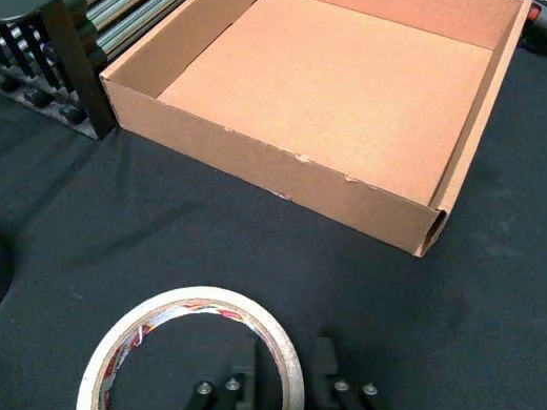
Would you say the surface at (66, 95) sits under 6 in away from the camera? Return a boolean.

False

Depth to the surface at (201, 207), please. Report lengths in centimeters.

Maybe 23.0 cm.

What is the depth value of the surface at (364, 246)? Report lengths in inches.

Roughly 8.4 in from the viewpoint.

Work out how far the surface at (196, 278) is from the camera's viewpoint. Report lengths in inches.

The depth is 8.0 in.

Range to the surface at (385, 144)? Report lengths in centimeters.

25.5 cm.

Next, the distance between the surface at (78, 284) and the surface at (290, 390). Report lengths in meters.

Around 0.116 m, point to point.

